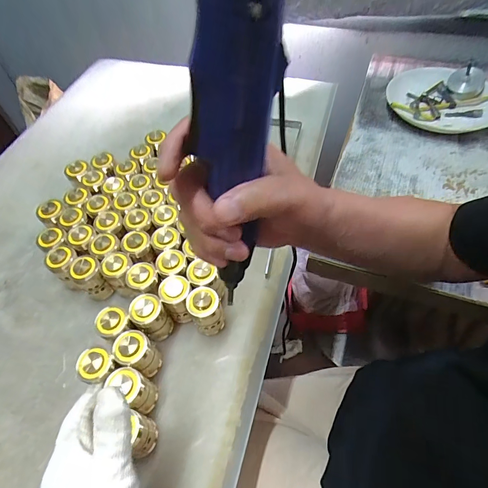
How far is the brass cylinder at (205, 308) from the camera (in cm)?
40.9
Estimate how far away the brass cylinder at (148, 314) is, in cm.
41.3
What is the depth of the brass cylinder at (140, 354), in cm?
38.9
